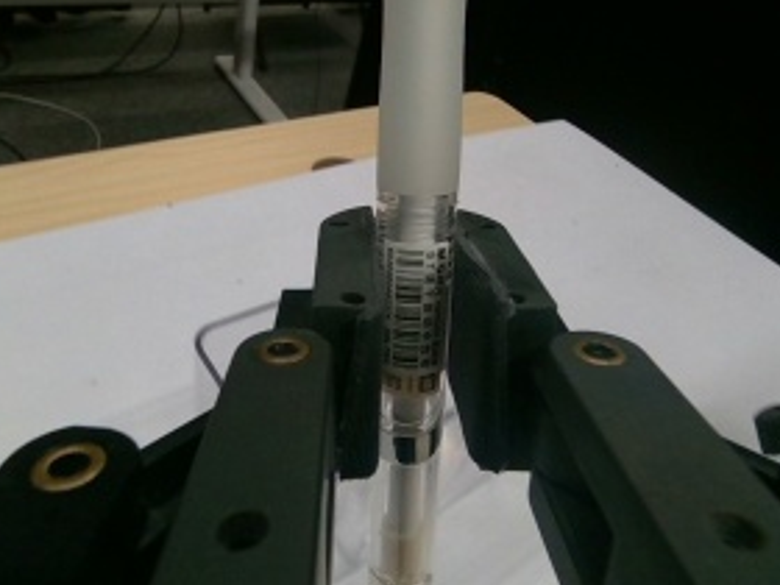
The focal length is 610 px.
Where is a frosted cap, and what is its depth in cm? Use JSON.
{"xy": [419, 54], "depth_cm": 8.4}
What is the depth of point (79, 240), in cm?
33.6
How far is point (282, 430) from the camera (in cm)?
6.1
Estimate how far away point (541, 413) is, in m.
0.081
